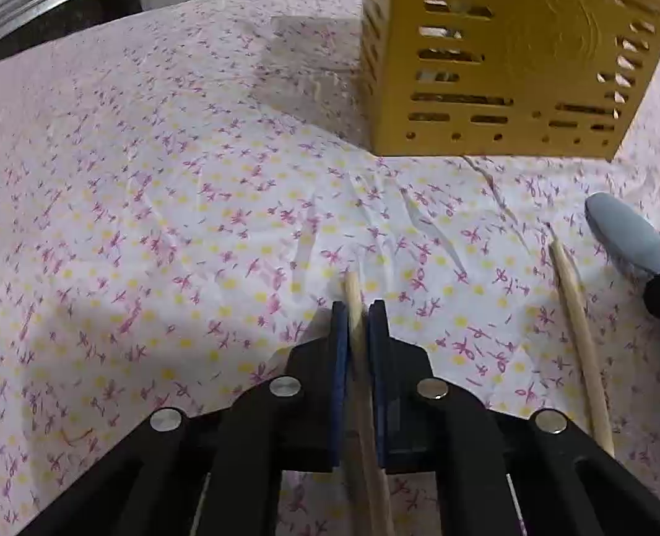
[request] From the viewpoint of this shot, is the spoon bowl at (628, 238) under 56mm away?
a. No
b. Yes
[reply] a. No
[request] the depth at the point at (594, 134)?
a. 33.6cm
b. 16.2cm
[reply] b. 16.2cm
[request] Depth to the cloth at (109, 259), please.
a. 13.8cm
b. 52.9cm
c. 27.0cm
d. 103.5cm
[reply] a. 13.8cm
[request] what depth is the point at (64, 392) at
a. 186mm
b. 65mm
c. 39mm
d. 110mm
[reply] d. 110mm
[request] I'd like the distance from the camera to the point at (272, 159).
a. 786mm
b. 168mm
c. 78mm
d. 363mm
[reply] b. 168mm
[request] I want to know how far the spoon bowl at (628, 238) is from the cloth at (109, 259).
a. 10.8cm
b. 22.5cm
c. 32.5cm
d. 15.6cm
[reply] b. 22.5cm
